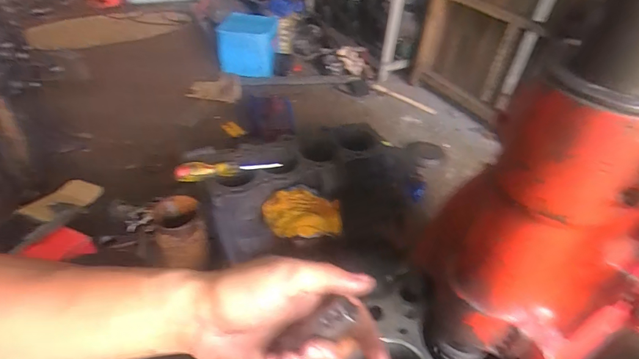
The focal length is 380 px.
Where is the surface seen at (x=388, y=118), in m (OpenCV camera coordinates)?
(0.246, -0.220, 1.343)

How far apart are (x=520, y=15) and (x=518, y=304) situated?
1.221 m

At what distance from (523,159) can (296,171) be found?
1.755ft

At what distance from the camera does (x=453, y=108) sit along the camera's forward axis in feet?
4.862

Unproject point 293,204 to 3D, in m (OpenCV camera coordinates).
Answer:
(-0.052, 0.051, 0.757)

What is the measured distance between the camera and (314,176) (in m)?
0.768

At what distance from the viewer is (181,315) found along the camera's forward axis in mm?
255

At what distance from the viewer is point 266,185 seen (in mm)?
741

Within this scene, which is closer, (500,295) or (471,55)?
(500,295)

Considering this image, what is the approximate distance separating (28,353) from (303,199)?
20.90 inches

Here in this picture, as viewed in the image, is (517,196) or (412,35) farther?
(412,35)

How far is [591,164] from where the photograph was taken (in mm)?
234

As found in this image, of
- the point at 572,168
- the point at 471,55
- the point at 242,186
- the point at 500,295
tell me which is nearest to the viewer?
the point at 572,168

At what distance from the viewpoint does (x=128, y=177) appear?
1.144 meters

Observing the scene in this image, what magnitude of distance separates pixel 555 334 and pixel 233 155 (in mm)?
629

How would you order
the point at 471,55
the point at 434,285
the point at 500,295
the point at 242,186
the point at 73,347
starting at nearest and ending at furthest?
the point at 73,347
the point at 500,295
the point at 434,285
the point at 242,186
the point at 471,55

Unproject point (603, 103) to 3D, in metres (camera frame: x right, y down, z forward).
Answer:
(0.162, -0.043, 0.214)

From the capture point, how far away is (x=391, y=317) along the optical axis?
0.496 metres

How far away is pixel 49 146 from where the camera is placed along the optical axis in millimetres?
1258

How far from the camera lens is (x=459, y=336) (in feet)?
1.293

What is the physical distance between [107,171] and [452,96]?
1197 mm

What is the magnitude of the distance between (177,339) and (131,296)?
45 millimetres
